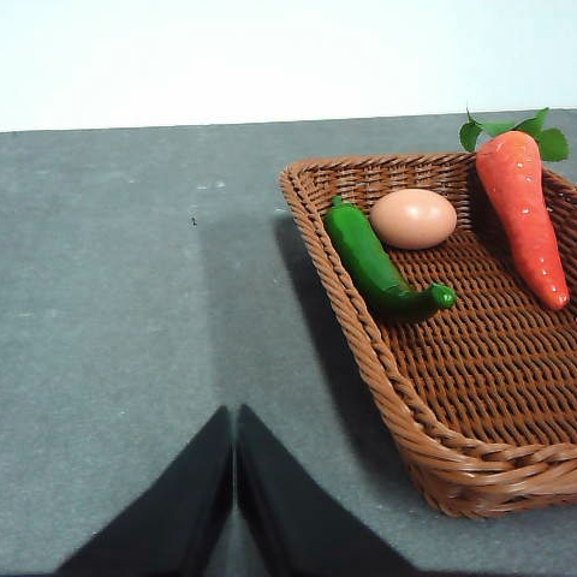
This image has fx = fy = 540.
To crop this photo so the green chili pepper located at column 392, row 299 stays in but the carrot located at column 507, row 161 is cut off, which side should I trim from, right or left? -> Right
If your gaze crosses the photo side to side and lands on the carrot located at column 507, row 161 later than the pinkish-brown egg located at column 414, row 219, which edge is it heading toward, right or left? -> Right
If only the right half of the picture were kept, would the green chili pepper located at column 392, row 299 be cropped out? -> No
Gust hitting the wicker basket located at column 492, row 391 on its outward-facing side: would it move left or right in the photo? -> Left
